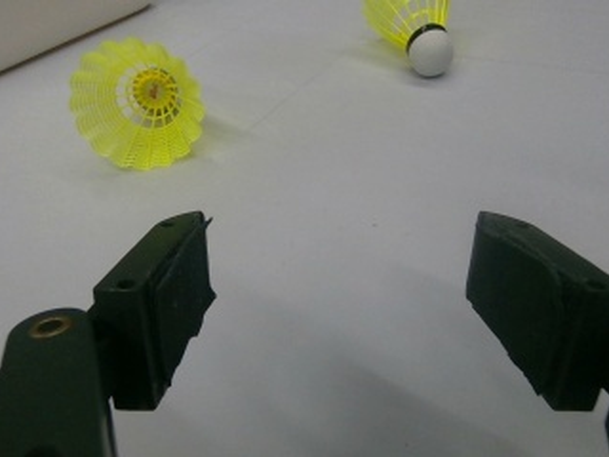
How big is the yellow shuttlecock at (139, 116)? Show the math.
Real span ~ 6.3 cm
Endpoints: (124, 40), (149, 167)
Span in pixels = sqrt((149 - 124)**2 + (167 - 40)**2) = 129 px
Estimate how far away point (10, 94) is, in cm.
31.7
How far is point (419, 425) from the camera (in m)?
0.115
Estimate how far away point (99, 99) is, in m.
0.216
